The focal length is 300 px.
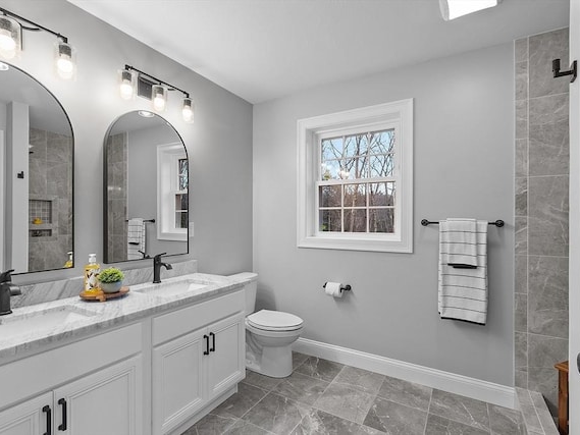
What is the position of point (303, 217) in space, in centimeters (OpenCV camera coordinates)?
(13, 0, 296)

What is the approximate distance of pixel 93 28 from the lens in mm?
1866

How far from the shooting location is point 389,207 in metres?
2.70

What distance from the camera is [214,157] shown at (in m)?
2.76

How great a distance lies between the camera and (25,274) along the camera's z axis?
1.57 metres

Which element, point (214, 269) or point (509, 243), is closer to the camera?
point (509, 243)

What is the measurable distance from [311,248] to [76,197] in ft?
6.26

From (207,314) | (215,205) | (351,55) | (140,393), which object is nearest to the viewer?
(140,393)

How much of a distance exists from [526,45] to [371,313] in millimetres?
2298

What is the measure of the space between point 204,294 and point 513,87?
255 centimetres

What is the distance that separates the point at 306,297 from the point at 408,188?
4.58 ft

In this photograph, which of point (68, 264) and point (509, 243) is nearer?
point (68, 264)

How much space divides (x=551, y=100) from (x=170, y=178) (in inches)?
108

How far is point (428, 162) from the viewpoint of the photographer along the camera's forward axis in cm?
240

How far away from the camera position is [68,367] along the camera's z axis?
1.23 m

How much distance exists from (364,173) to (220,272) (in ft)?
5.41

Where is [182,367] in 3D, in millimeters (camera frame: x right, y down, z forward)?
(-628, 880, 1760)

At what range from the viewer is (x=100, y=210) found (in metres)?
1.88

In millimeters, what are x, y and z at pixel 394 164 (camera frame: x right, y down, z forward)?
(939, -474, 2663)

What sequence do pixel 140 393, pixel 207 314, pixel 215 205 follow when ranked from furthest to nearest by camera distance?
1. pixel 215 205
2. pixel 207 314
3. pixel 140 393

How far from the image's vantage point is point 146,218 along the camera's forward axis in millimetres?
2164

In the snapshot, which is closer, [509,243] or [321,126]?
[509,243]

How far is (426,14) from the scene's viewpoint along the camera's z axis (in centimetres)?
187
